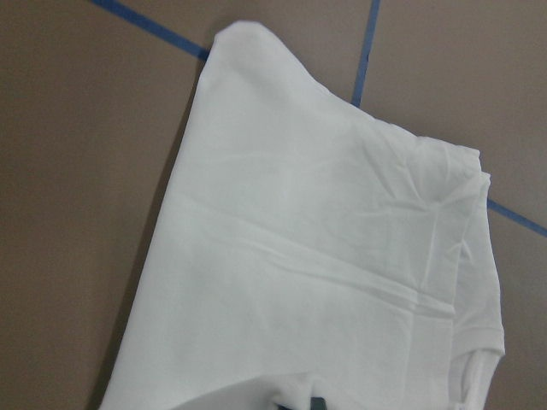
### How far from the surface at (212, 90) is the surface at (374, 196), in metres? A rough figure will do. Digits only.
0.17

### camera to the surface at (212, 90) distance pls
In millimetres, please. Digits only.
312

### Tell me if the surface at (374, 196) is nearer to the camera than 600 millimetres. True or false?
true

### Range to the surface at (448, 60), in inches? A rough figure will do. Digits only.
17

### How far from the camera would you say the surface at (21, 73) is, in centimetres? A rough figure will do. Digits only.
26

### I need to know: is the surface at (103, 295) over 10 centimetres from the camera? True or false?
true

